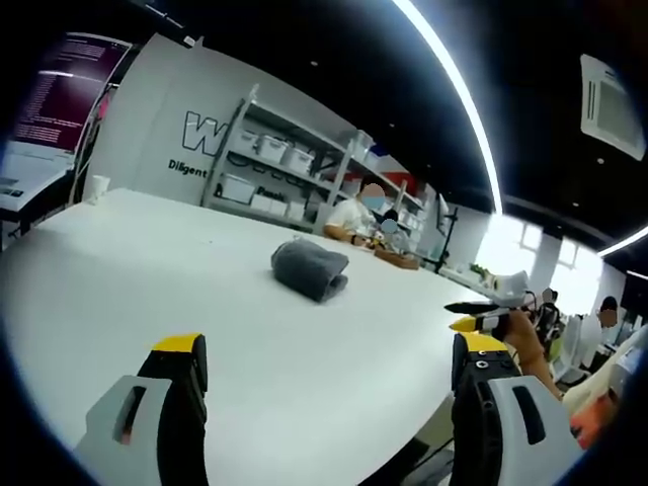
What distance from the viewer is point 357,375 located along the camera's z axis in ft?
0.776

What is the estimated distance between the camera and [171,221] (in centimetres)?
56.2

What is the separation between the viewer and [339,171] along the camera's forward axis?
9.082ft

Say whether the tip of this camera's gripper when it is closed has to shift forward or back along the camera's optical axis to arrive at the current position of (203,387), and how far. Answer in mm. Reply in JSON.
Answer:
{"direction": "back", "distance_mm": 48}

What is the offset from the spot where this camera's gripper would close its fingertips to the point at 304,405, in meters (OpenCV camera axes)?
(-0.021, 0.108, 0.040)

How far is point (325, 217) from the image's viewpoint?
6.797 feet

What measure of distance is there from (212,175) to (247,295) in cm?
249.8

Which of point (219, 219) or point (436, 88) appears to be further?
point (436, 88)

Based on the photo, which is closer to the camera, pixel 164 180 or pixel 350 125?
pixel 164 180

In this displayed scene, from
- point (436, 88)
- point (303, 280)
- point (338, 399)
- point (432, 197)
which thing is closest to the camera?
point (338, 399)

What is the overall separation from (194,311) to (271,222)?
2.860 meters

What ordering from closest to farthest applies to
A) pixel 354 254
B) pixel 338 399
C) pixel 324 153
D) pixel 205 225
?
pixel 338 399
pixel 205 225
pixel 354 254
pixel 324 153

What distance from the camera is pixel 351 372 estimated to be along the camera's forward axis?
241 millimetres

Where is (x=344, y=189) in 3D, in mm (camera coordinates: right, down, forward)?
(264, -843, 3366)

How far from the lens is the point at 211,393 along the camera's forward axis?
13.5 centimetres

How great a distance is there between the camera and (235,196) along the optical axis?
2.283 metres

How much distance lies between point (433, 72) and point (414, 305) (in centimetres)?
261.9

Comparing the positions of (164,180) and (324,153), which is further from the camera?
(324,153)

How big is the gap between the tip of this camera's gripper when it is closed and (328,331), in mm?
226

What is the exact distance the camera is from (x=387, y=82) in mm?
2135

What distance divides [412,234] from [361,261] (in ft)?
12.955

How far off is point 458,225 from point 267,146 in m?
5.490

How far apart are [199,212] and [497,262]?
6.228 metres

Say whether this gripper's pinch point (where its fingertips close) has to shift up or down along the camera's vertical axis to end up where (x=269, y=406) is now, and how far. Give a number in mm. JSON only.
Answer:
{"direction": "down", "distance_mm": 100}

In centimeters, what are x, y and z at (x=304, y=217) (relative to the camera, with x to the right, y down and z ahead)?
(-36.1, -38.1, 320.8)

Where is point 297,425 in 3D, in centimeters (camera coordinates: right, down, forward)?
(-2.7, 16.1, 13.6)

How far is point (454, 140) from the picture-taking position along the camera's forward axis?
9.503ft
